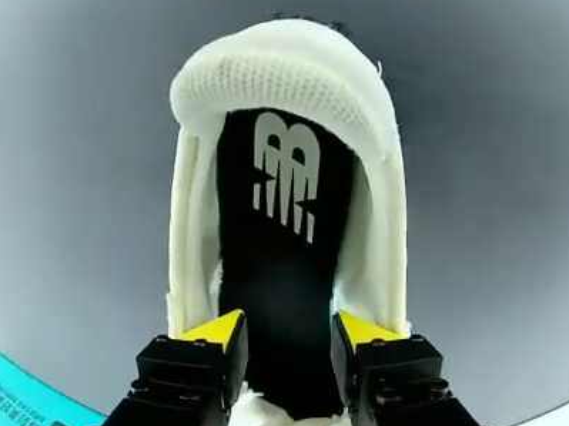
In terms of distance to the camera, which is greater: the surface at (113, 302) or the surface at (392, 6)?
My answer is the surface at (113, 302).
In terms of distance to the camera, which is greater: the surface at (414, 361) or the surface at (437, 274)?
My answer is the surface at (437, 274).
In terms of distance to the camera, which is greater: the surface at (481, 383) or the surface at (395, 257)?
My answer is the surface at (481, 383).
